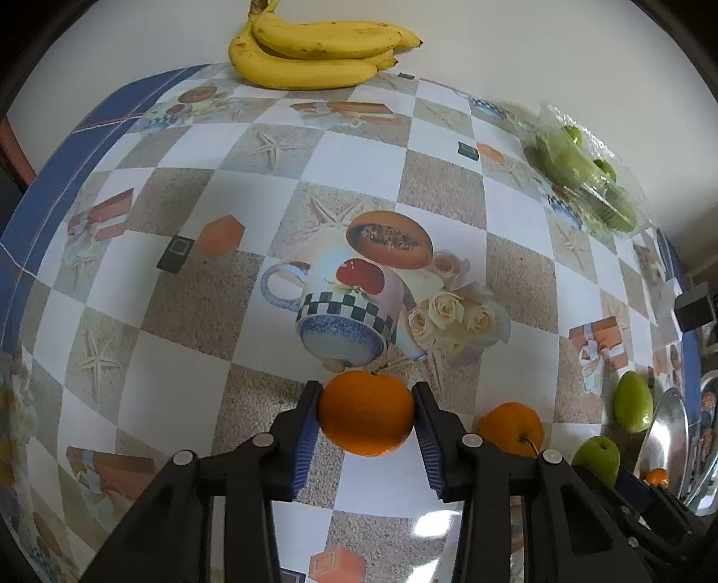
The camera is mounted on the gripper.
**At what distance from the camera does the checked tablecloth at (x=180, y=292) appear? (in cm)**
13.2

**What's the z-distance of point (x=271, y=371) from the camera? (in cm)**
12.8

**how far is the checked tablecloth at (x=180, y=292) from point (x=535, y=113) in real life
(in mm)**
455

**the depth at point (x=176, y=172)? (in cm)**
15.5

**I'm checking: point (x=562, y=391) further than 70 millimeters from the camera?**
Yes

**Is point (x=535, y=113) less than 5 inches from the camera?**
No

